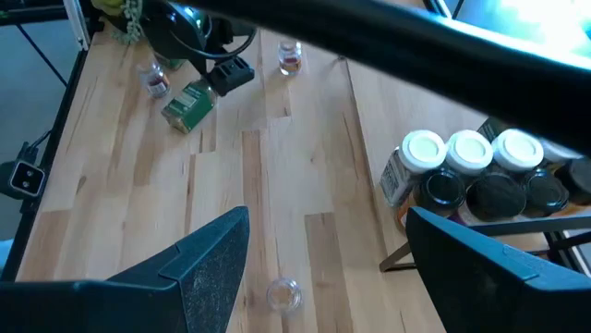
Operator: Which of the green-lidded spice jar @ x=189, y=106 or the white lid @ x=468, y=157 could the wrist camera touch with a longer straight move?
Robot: the green-lidded spice jar
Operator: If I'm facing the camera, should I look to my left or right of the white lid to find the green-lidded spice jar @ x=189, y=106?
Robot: right
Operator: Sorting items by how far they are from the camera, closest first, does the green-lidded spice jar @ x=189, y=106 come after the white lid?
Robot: yes
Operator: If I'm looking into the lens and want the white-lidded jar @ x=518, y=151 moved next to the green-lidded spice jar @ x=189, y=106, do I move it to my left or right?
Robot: right
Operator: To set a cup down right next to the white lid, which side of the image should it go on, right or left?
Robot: right
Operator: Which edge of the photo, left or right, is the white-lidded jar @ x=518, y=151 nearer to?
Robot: right
